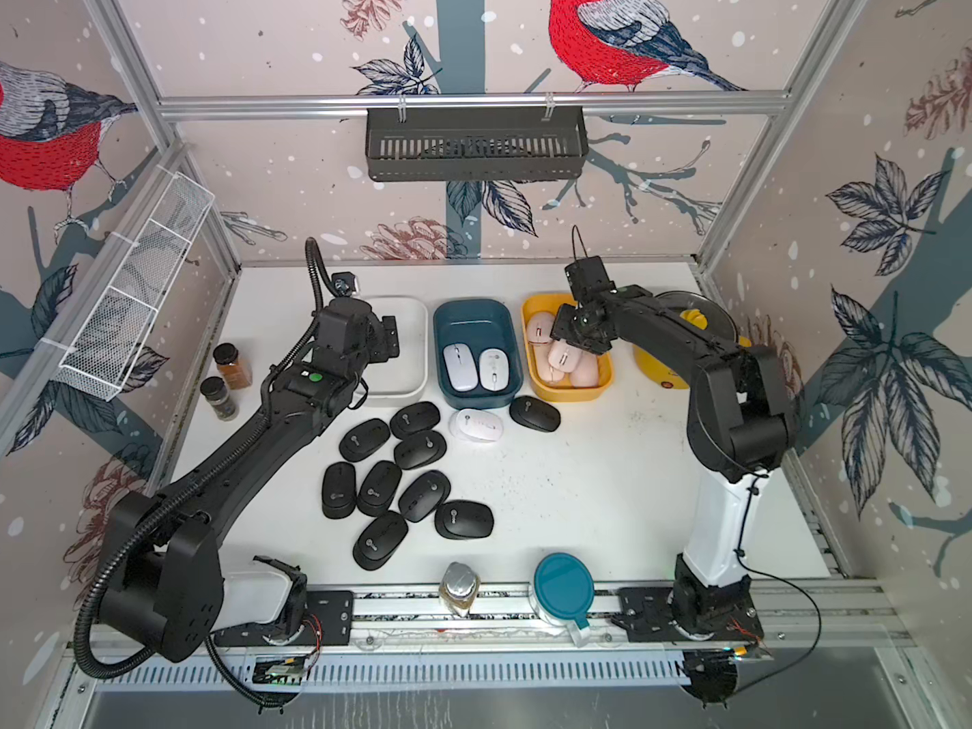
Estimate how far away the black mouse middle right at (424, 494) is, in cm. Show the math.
Endpoints: (403, 515), (444, 473)
Physical size ≈ 9.6 cm
Size in the image = √((444 - 403)² + (515 - 473)²) = 59 px
Focal length ≈ 500 px
Depth = focal length · physical size / size in the image = 500 · 9.6 / 59 = 81.4 cm
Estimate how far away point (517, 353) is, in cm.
99.6
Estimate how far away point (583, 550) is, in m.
0.816
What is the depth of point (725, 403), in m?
0.534
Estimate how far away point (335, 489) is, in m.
0.853
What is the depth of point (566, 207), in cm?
116.3
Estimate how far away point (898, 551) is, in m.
0.737
